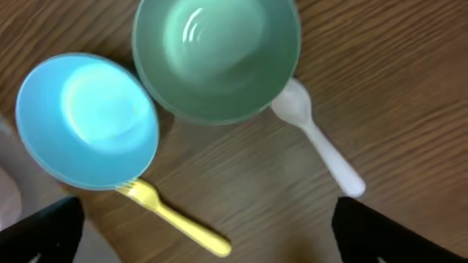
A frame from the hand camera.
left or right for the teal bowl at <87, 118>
left
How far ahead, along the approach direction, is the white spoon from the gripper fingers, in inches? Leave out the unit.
5.9
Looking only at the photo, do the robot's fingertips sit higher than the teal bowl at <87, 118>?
no
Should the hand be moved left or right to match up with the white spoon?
right
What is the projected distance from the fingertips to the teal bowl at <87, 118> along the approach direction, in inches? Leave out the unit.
6.5
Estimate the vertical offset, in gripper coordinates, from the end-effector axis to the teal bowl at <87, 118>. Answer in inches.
down: 1.7
